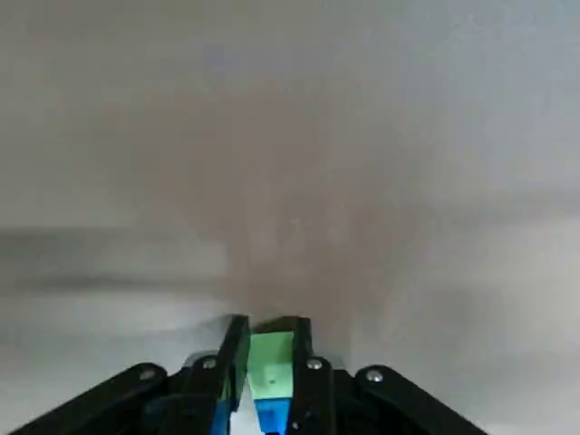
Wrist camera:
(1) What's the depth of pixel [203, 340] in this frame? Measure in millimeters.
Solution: Maybe 160 millimeters.
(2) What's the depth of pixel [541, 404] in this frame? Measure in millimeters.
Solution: Maybe 167 millimeters.
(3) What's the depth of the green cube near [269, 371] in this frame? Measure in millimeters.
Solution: Maybe 146 millimeters.
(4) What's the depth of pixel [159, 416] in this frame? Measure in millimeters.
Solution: Maybe 84 millimeters.
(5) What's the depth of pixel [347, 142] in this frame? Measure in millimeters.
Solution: Maybe 128 millimeters.
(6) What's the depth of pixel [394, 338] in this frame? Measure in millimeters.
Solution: Maybe 157 millimeters.
